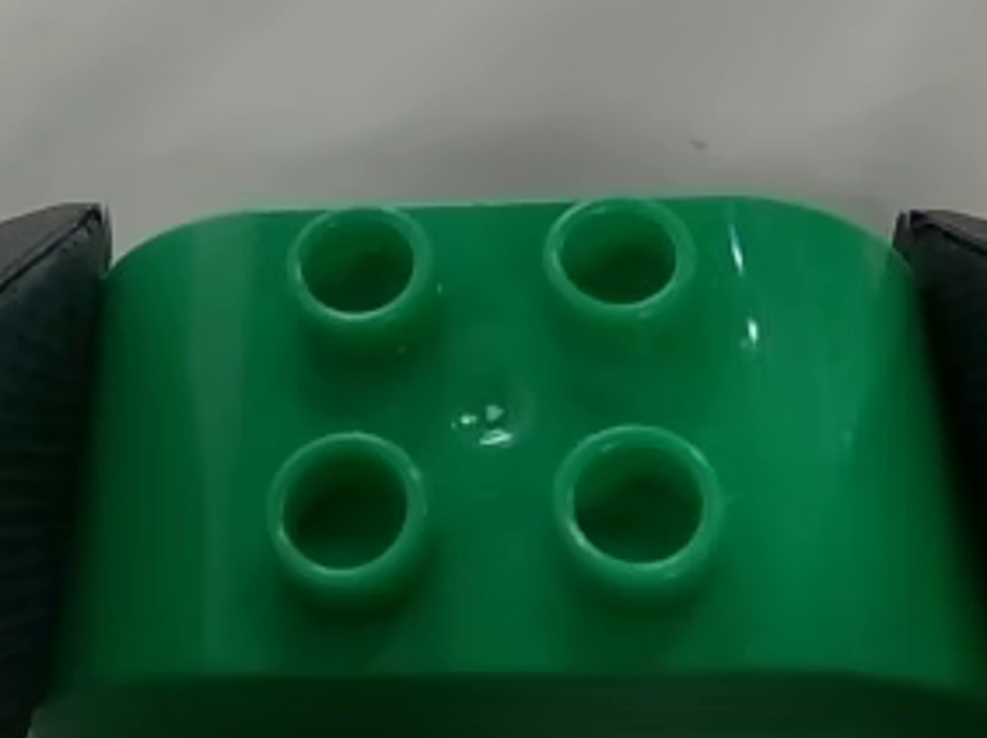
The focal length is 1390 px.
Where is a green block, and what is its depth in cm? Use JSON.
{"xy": [575, 480], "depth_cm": 7.5}
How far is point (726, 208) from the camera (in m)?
0.09
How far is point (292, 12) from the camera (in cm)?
13.2
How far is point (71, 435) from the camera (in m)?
0.09
